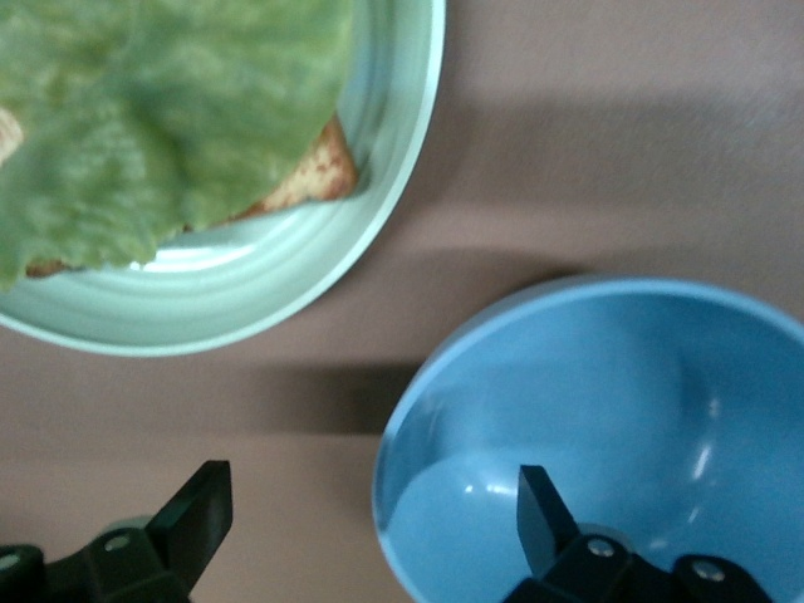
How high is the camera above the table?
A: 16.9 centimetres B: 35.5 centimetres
A

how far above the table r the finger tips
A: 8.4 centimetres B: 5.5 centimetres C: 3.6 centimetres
C

